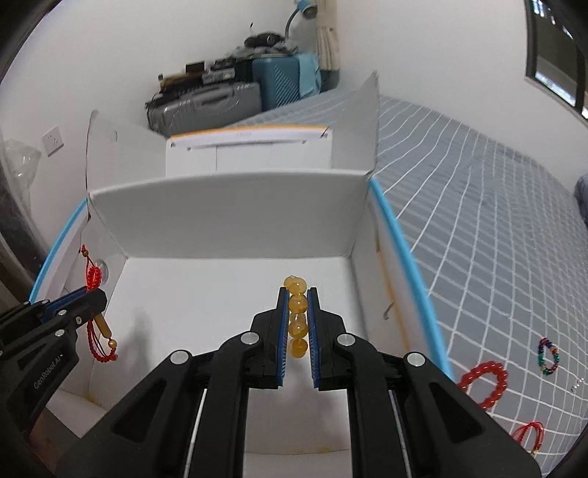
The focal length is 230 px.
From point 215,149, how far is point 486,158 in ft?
2.954

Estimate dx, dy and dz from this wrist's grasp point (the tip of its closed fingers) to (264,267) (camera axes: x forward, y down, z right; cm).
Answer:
(14.0, -0.3, -4.4)

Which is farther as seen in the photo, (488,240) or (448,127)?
(448,127)

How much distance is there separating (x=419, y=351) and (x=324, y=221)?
0.162 metres

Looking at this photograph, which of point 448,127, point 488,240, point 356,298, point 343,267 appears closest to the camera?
point 356,298

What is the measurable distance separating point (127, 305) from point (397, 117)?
1.000 m

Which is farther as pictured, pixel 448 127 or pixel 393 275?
pixel 448 127

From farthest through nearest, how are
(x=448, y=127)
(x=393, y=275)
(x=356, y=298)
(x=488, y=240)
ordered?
(x=448, y=127)
(x=488, y=240)
(x=356, y=298)
(x=393, y=275)

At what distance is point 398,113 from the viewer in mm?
781

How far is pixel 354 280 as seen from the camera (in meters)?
0.257

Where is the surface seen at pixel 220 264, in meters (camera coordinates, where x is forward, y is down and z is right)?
(0.270, 0.031, -0.100)

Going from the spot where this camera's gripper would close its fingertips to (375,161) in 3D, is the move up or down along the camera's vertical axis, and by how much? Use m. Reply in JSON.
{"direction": "up", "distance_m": 0.109}

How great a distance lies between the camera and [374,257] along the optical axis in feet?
0.622

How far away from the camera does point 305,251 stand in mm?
271

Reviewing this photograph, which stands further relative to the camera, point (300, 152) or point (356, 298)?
point (300, 152)

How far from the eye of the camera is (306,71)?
87.5 cm

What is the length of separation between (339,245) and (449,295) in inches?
6.36

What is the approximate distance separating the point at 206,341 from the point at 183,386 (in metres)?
0.175

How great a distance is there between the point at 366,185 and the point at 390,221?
2.37 inches

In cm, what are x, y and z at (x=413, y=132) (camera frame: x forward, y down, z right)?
(68.9, -39.4, 41.7)

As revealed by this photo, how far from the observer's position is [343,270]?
0.267 m

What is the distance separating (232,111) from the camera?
0.749 metres

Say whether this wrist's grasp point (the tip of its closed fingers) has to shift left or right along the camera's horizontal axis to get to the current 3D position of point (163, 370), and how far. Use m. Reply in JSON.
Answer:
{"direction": "left", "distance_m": 0.043}

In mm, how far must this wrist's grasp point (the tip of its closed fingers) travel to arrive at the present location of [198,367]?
76

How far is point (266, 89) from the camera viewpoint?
0.809 m

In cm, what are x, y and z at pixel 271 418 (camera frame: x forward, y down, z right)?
(15.3, 15.8, -2.6)

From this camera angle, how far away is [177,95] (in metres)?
0.629
